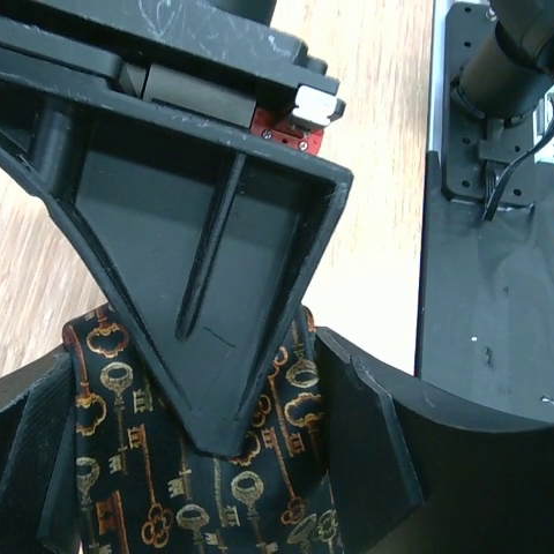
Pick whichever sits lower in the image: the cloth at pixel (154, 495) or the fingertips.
the cloth at pixel (154, 495)
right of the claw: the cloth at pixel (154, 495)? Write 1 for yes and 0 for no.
0
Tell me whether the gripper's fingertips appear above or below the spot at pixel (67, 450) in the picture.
above
